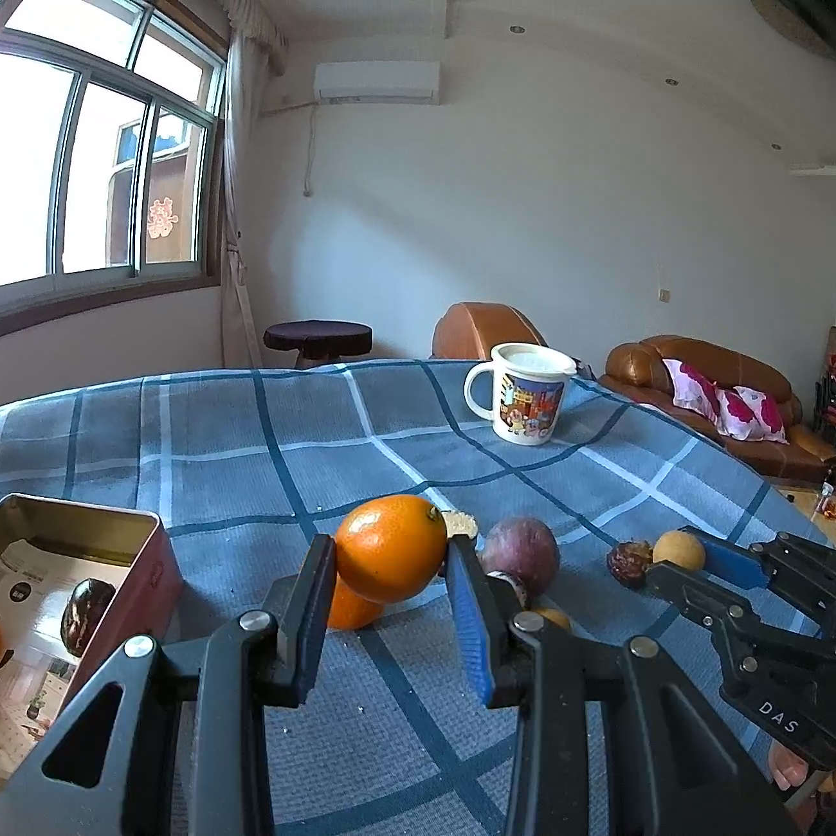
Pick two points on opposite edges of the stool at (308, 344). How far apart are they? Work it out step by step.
Real size ≈ 56.8 cm
Edges: (268, 348), (371, 338)
Size in pixels = √((371 − 268)² + (348 − 338)²) = 103 px
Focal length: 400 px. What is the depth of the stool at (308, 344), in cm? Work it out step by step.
Depth = focal length × real size / size in pixels = 400 × 56.8 / 103 = 220.6 cm
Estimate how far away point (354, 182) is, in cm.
213.7
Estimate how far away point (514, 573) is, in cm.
20.0
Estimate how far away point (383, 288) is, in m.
2.433
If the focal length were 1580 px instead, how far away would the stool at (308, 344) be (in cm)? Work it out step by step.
Depth = focal length × real size / size in pixels = 1580 × 56.8 / 103 = 871.3 cm
